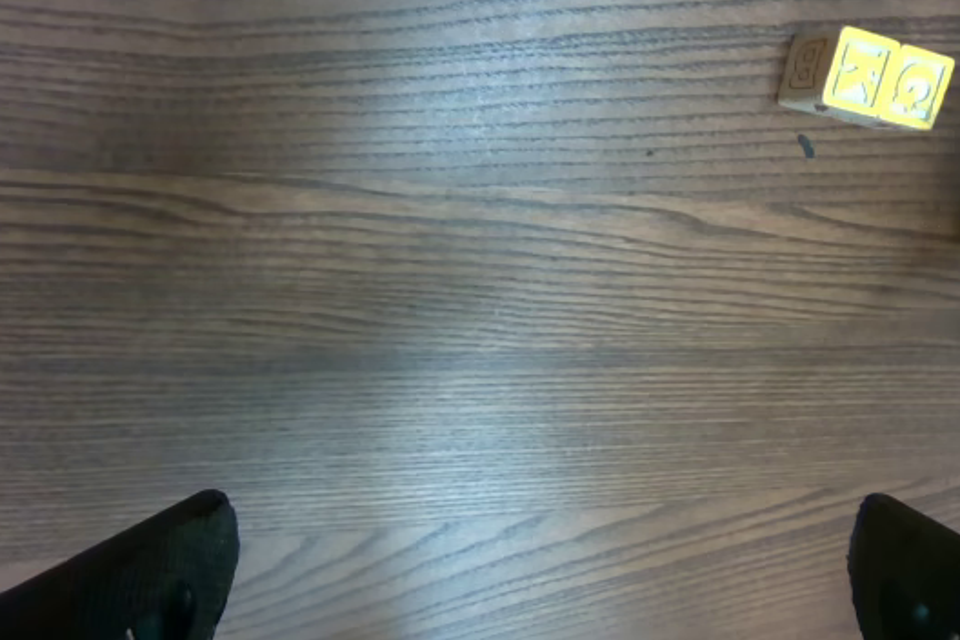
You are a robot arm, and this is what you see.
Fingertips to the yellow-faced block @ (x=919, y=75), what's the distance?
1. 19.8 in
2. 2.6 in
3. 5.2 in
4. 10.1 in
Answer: 4
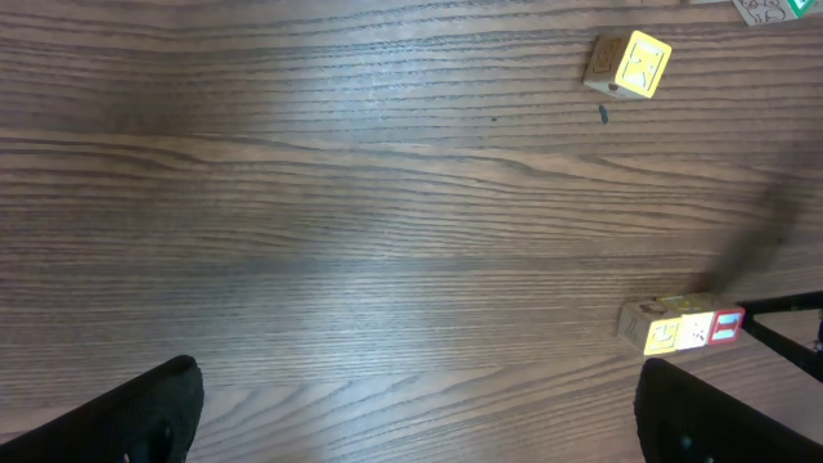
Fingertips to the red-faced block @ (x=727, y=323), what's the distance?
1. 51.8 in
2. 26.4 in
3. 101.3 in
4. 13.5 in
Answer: 4
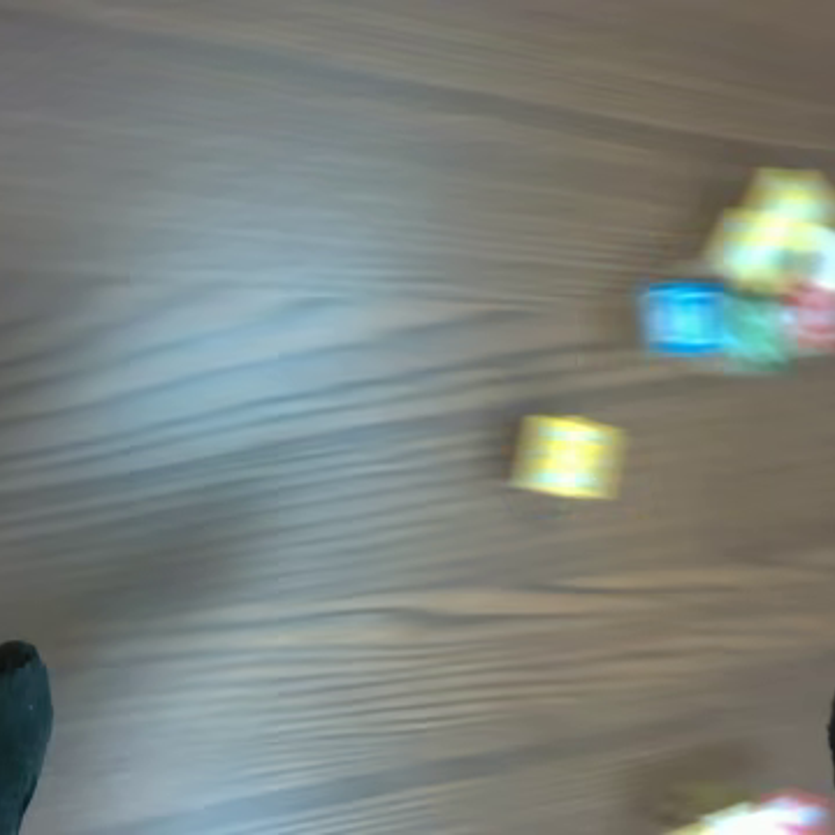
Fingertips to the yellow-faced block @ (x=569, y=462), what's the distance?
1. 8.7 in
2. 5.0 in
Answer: 1
